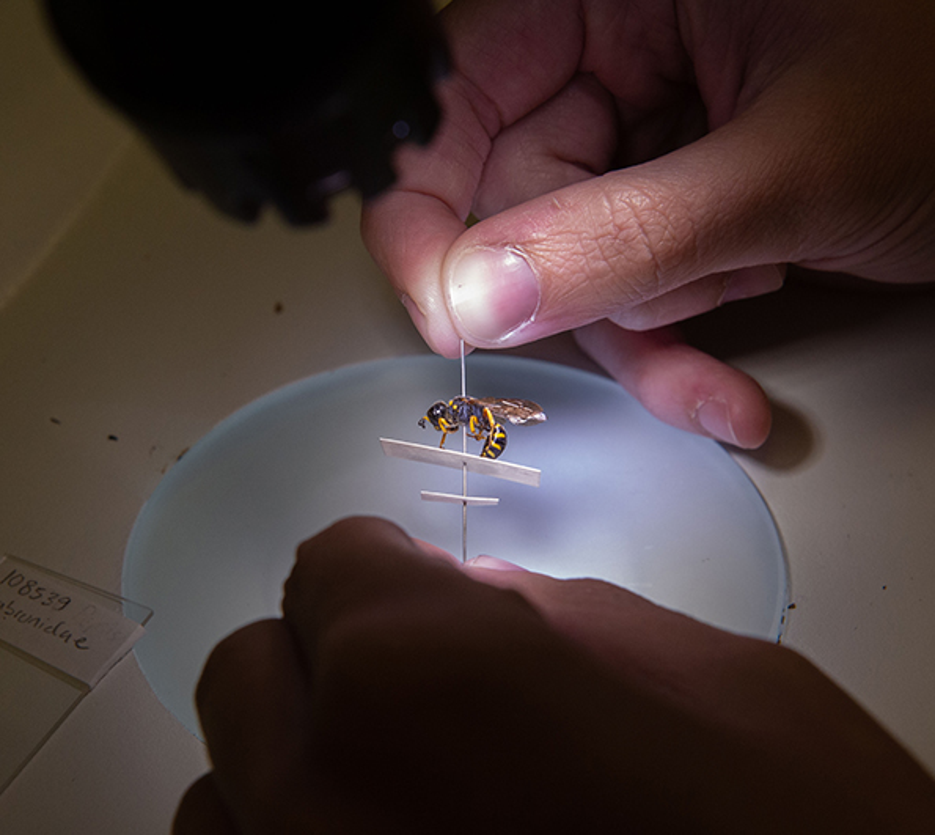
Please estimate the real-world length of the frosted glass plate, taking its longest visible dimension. 3.7 inches.
